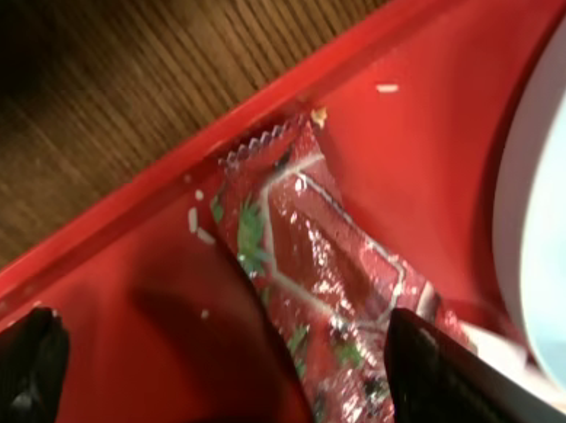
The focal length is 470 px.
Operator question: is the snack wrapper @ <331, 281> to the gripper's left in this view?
Nope.

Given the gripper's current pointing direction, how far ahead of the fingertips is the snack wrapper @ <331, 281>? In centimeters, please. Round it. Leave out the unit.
2

